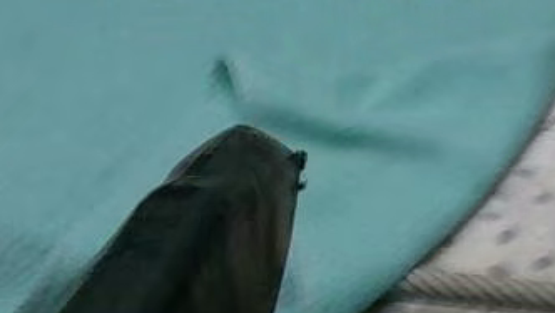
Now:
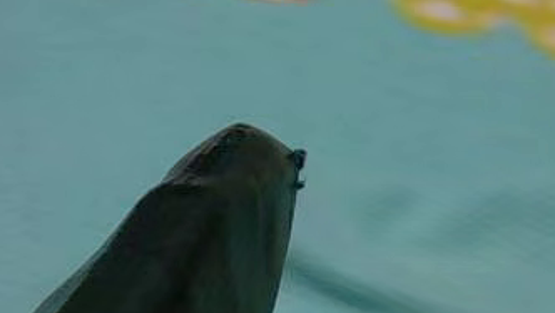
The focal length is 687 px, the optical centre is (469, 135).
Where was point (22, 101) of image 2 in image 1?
[47, 59]
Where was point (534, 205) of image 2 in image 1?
[463, 74]
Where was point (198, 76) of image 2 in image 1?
[183, 26]
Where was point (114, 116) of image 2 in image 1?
[124, 59]
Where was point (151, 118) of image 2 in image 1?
[154, 57]
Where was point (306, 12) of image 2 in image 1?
out of view
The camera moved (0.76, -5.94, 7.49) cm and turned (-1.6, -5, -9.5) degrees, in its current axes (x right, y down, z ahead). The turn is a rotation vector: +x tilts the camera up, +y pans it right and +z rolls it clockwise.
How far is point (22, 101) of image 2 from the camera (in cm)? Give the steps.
In image 1: (47, 59)
Lens distortion: small
Corrected for the turn = (47, 59) rotated by (1.6, 5, 9.5) degrees = (142, -17)
Parallax in x = 142 - 22 = 120 px
Pixels from centre = 142 - 469 = -327 px
Depth = (focal length * move right - pixels from centre * move ahead) / parallax = (687 * 0.76 - (-327) * 7.49) / 120 = (522.12 - (-2449.23)) / 120 = 2971.35 / 120 = 24.8 cm
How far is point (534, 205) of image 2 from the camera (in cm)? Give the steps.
In image 1: (463, 74)
Lens distortion: small
Corrected for the turn = (463, 74) rotated by (1.6, 5, 9.5) degrees = (535, 59)
Parallax in y = 59 - 205 = -146 px
Pixels from centre = 59 - 135 = -76 px
Depth = (focal length * move down - pixels from centre * move ahead) / parallax = (687 * (-5.94) - (-76) * 7.49) / (-146) = (-4080.78 - (-569.24)) / (-146) = -3511.54 / (-146) = 24.1 cm
